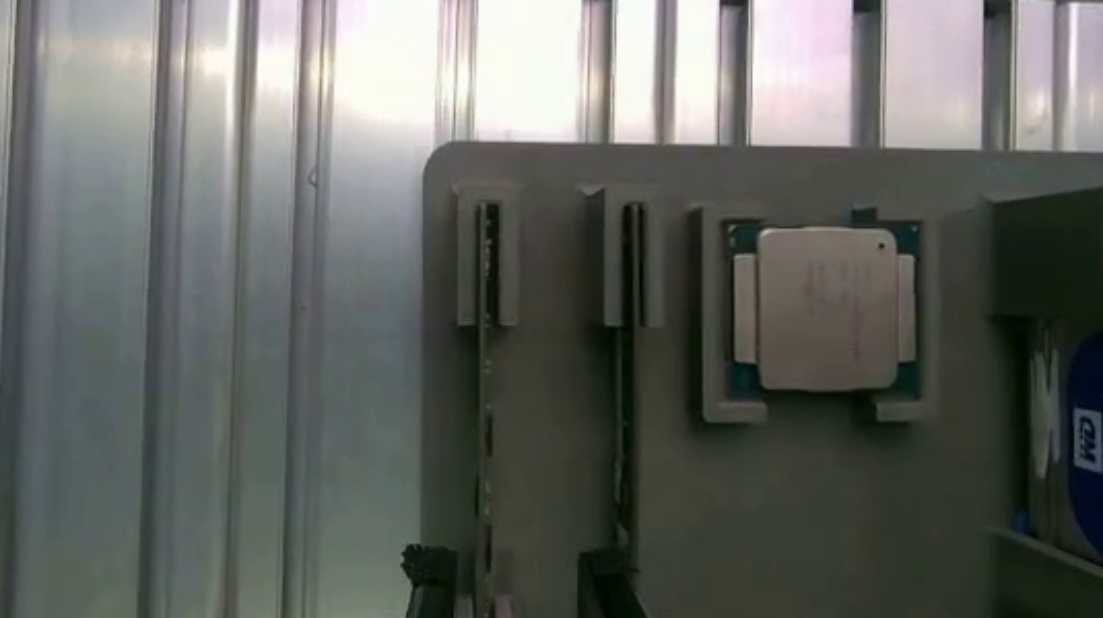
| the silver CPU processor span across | 1.9 inches |
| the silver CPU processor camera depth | 8.3 inches |
